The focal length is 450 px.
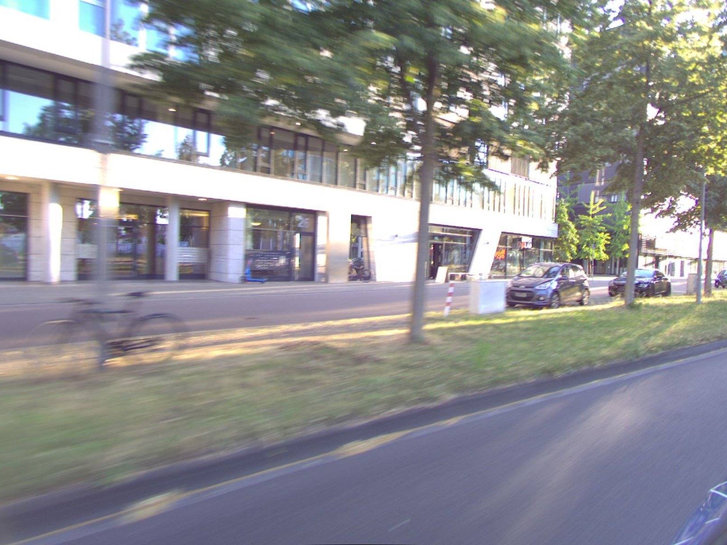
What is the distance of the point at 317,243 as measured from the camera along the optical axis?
22407 mm

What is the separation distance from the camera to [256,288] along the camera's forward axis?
680 inches

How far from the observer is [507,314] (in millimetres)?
11722

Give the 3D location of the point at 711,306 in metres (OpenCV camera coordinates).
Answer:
(10.91, 1.03, 14.18)

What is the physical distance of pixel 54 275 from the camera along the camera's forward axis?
15.7 m

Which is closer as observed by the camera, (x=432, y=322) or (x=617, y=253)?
(x=432, y=322)

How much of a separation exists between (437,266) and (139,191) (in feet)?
59.1

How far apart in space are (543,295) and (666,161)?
5.21 m

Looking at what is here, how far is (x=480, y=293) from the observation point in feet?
38.1

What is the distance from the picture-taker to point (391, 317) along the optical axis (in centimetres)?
1123

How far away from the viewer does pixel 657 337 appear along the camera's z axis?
7893 millimetres

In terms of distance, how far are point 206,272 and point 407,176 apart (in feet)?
46.2

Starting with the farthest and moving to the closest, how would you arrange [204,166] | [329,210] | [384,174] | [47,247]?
[329,210] > [204,166] > [47,247] > [384,174]

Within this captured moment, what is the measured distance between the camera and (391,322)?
1041cm

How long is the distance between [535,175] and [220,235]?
25.5 m

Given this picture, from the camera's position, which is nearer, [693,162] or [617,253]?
[693,162]

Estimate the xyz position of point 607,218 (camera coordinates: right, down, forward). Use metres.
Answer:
(29.18, -6.24, 54.02)

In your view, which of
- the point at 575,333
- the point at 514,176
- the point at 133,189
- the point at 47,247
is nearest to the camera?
the point at 575,333

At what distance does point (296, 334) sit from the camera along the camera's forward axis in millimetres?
7773

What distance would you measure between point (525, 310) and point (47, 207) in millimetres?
15966

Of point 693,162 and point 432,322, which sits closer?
point 432,322

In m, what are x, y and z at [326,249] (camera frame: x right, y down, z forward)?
(-1.82, -1.07, 21.78)

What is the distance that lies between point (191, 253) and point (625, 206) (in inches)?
1884
